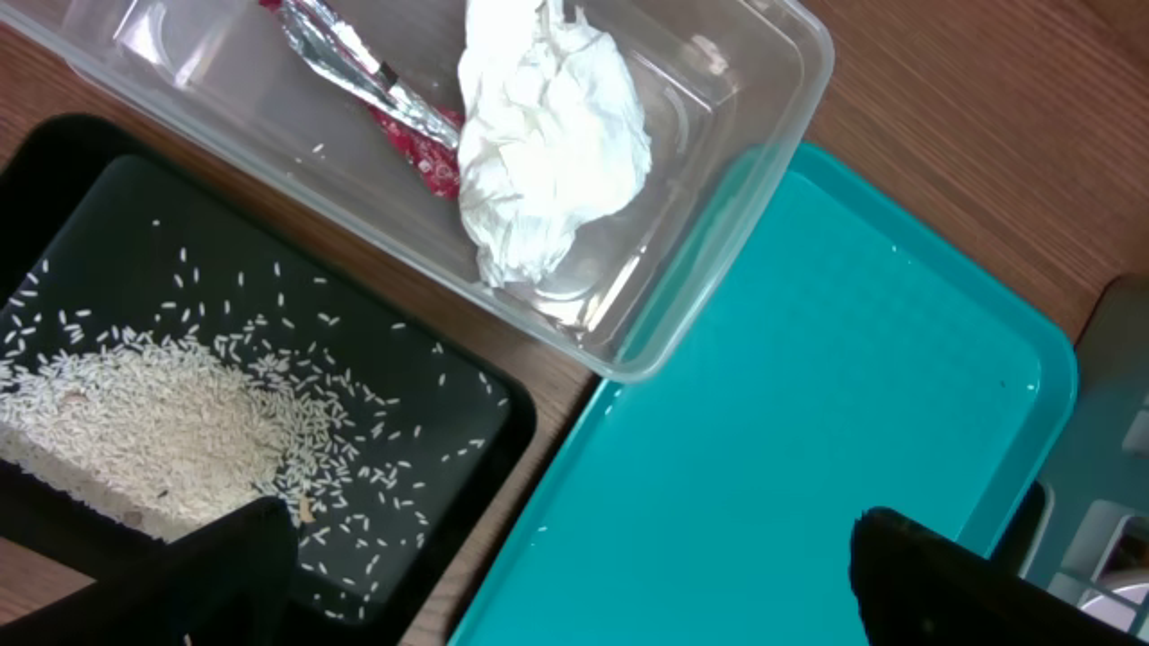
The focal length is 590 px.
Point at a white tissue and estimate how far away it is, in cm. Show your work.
Location: (557, 142)
Endpoints: (460, 143), (649, 143)
Size in the image = 649 − 460 = 189 px
Physical size ≈ 10.0 cm
Depth = focal length × physical size / size in the image = 590 × 10.0 / 189 = 31.2 cm
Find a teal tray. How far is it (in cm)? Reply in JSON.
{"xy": [864, 386], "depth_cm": 39.0}
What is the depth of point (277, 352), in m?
0.318
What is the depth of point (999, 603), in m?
0.064
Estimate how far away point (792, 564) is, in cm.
38.8
